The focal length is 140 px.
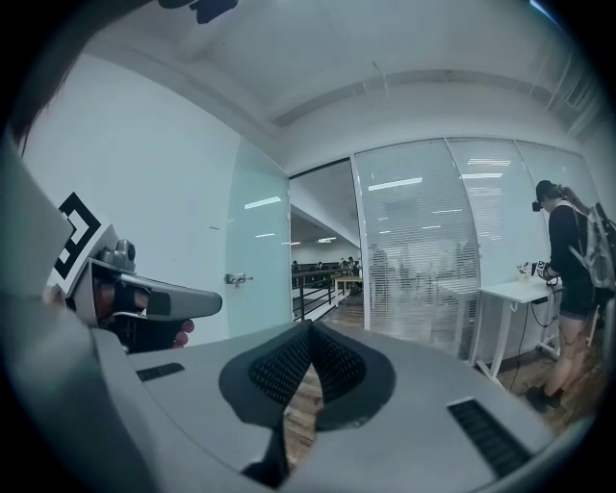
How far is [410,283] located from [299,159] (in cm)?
230.8

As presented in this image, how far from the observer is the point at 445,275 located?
113.7cm

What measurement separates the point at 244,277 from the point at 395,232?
5.091ft

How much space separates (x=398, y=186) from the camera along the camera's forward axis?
143.9 centimetres

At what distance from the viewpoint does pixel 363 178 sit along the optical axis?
5.385 ft

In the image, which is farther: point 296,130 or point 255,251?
point 296,130

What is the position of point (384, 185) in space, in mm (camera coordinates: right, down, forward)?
(875, -752, 1517)

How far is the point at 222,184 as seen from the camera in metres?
1.25

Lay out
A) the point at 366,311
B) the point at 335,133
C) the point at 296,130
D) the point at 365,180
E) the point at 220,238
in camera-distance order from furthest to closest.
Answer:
the point at 296,130 > the point at 335,133 > the point at 365,180 > the point at 366,311 > the point at 220,238

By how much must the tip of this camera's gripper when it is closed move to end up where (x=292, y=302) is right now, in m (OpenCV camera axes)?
(-0.235, 0.695, 1.886)

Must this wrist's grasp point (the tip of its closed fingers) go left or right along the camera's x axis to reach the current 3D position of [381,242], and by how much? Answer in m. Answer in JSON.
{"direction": "right", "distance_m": 0.782}

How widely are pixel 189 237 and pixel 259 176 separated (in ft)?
3.76

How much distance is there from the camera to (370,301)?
145.7 cm

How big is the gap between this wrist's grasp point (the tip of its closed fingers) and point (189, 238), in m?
1.26

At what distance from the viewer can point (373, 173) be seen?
5.205ft

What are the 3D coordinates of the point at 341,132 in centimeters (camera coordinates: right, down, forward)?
(48.4, -178.5, 185.0)

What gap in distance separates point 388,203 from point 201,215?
185.2 centimetres

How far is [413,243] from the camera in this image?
1.32m

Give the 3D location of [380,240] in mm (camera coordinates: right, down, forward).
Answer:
(767, -104, 1484)

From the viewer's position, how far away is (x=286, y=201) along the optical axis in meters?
2.17

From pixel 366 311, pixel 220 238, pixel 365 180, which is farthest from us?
pixel 365 180

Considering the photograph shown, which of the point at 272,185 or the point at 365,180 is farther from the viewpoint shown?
the point at 272,185

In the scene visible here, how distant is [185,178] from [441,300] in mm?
2568

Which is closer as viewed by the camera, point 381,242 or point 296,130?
point 381,242

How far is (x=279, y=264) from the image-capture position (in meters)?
1.91

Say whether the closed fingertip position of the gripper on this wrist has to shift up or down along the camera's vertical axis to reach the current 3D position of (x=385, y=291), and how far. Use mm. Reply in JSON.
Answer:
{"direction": "down", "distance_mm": 379}

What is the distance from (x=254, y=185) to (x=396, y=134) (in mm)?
1967
